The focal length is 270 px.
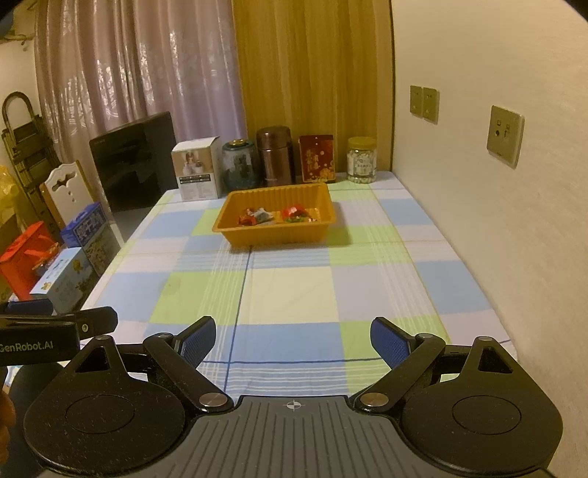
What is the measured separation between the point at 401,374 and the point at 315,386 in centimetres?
31.6

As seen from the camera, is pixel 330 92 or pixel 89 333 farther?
pixel 330 92

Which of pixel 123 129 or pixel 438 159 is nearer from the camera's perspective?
pixel 438 159

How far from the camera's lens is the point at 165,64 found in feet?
4.330

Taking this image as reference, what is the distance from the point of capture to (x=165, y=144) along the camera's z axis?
3.456 ft

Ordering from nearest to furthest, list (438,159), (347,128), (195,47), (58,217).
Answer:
(438,159)
(347,128)
(58,217)
(195,47)

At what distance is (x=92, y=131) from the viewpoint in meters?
1.473

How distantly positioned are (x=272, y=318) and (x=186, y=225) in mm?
433

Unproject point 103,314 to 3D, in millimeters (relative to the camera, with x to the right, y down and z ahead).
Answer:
(-131, 41, 153)

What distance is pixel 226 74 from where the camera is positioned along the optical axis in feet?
4.485

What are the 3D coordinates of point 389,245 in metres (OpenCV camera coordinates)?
(0.214, -0.020, 0.587)

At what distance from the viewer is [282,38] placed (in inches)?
25.91

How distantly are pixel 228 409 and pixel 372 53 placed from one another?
0.966 m

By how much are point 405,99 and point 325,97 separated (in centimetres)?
25.7

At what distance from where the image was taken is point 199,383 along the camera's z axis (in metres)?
0.063

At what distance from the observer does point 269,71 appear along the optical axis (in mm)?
728

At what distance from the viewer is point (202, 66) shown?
1356 millimetres

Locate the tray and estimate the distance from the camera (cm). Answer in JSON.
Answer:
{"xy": [274, 235], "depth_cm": 60.1}
